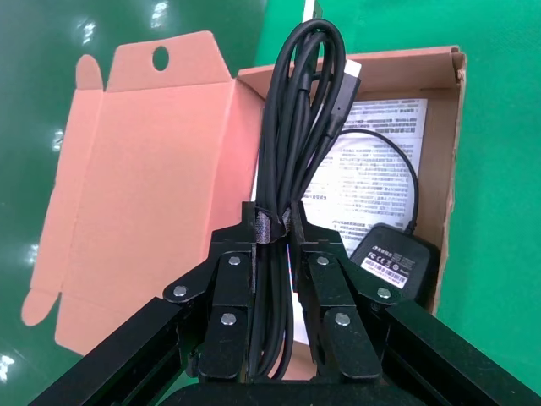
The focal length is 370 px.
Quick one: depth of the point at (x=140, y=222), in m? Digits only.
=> 0.344
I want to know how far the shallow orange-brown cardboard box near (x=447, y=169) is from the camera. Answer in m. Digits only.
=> 0.257
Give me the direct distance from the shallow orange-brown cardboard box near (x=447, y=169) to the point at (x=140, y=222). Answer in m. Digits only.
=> 0.263
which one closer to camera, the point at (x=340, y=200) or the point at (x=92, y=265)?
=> point at (x=340, y=200)
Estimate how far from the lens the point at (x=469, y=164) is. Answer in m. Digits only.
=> 0.256
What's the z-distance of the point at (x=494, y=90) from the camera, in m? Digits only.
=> 0.254
